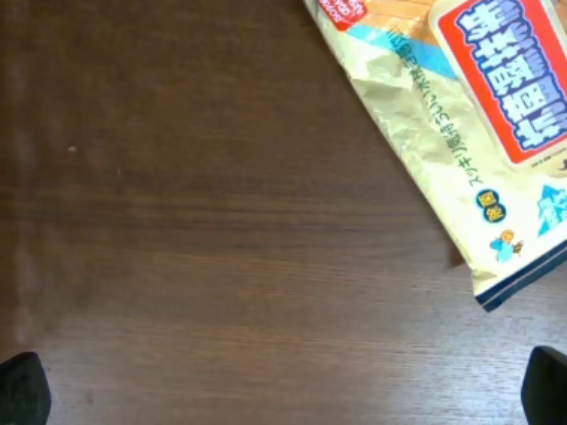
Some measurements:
The gap between the jaw tips and the yellow packet near (448, 15) is about 20.1 cm.
